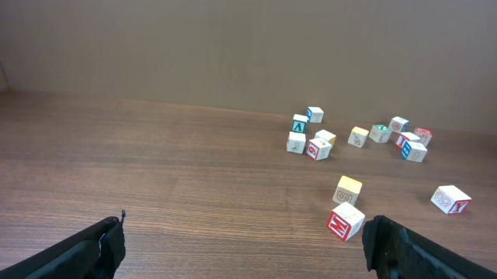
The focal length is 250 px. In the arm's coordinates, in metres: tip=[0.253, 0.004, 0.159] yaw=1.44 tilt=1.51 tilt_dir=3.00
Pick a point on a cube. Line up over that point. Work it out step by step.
Cube: pixel (451, 200)
Spot straight below the gripper: below the picture
Gap right in the picture ≈ 0.317 m
Gap up in the picture ≈ 0.209 m
Picture right, in the arm's axes = (cos(yaw), sin(yaw)) = (cos(1.44), sin(1.44)) = (0.130, 0.991)
Picture up, in the arm's axes = (-sin(yaw), cos(yaw)) = (-0.991, 0.130)
Move = gap right × picture right + gap up × picture up = 0.317 × (0.130, 0.991) + 0.209 × (-0.991, 0.130) = (-0.166, 0.341) m
Target = tip + move = (0.253, 0.004) + (-0.166, 0.341) = (0.087, 0.345) m
Length of the move = √((-0.166)² + 0.341²) = 0.379 m
Lined up before moving (within 0.02 m)? 0.379 ≥ 0.02, so no
